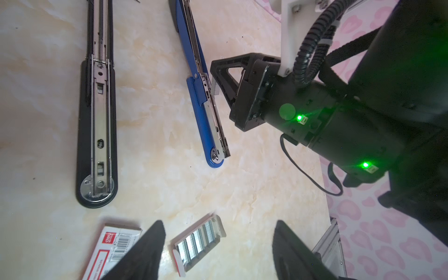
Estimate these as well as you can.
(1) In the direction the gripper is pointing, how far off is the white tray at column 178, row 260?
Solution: 6.0 cm
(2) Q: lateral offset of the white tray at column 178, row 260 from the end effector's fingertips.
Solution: Left by 5.3 cm
